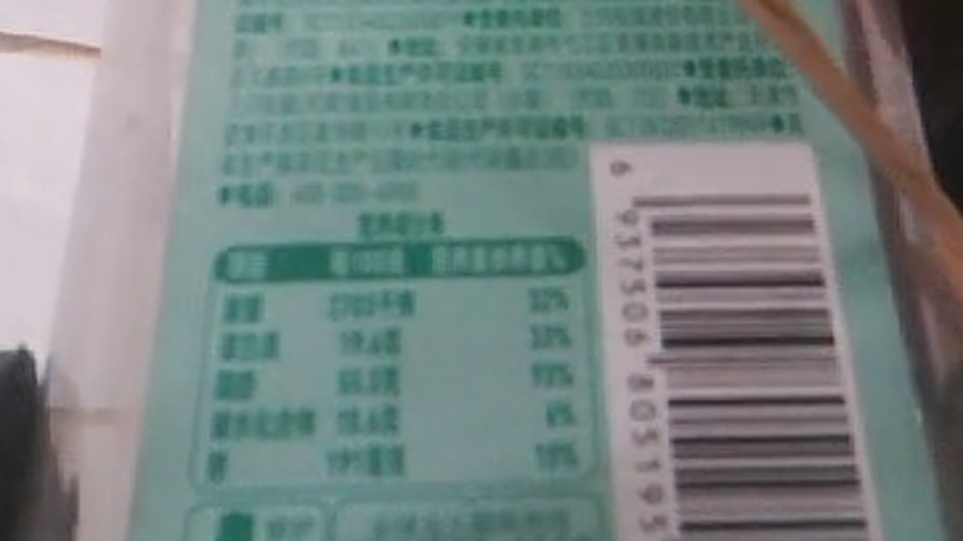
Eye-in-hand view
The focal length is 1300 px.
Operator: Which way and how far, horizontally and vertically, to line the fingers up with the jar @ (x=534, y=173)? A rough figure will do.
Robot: Right by 0 inches, then up by 1 inch
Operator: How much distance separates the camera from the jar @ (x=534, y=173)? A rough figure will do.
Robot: 4 inches
